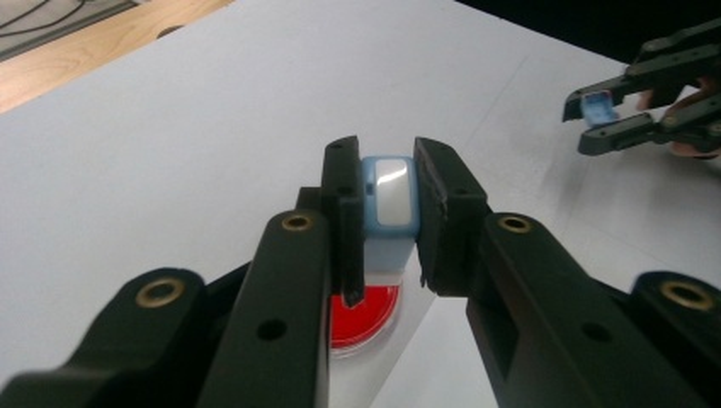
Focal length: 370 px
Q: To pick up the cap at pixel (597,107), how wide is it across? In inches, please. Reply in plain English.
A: Measured across, the cap at pixel (597,107) comes to 0.8 inches.
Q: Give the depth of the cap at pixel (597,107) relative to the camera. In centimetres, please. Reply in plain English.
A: The cap at pixel (597,107) has a depth from the camera of 24.5 centimetres.
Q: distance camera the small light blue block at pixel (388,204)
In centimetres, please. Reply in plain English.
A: The estimated depth of the small light blue block at pixel (388,204) from the camera is 10.1 centimetres.
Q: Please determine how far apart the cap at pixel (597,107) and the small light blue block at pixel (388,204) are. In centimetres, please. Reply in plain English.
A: The estimated distance from the small light blue block at pixel (388,204) to the cap at pixel (597,107) is 21.8 centimetres.
